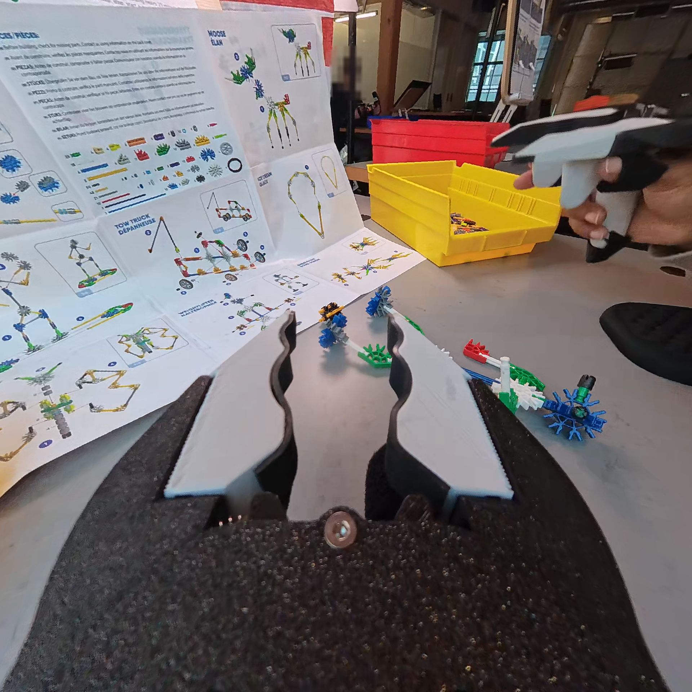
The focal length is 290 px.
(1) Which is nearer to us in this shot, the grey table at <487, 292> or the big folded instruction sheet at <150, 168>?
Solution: the big folded instruction sheet
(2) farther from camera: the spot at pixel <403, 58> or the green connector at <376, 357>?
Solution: the spot at pixel <403, 58>
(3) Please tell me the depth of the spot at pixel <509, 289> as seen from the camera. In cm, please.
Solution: 40 centimeters
